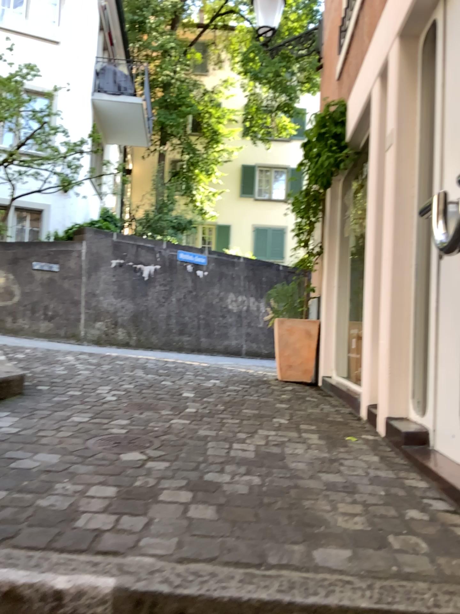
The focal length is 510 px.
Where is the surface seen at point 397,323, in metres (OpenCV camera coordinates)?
(0.84, 0.09, 2.56)

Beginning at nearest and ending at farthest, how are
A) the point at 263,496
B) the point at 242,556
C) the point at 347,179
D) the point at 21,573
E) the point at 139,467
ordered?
the point at 21,573 < the point at 242,556 < the point at 263,496 < the point at 139,467 < the point at 347,179

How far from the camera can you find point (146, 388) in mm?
3523

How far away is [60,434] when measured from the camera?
2166mm

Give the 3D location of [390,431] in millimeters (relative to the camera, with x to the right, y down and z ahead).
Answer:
(758, 601, 2406)

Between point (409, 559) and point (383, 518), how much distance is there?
24 centimetres

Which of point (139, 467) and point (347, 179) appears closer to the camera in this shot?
point (139, 467)

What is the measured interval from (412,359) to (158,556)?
169cm

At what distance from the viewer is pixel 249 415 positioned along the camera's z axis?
111 inches

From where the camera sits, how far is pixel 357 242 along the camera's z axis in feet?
16.1

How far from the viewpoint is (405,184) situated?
257cm

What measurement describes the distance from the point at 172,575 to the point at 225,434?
1.26 m

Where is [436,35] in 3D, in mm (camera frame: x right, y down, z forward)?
(903, -1184, 2229)

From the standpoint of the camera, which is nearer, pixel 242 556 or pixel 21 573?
pixel 21 573

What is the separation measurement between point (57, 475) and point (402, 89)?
93.2 inches

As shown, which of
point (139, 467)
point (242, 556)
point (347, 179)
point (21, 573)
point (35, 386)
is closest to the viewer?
point (21, 573)

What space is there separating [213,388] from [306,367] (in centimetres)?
156

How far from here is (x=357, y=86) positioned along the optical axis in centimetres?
357

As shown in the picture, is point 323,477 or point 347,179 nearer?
point 323,477

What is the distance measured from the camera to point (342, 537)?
1.29 meters

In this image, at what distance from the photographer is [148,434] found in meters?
2.25

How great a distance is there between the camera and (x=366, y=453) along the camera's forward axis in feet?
7.03

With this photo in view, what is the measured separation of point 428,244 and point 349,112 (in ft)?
6.13
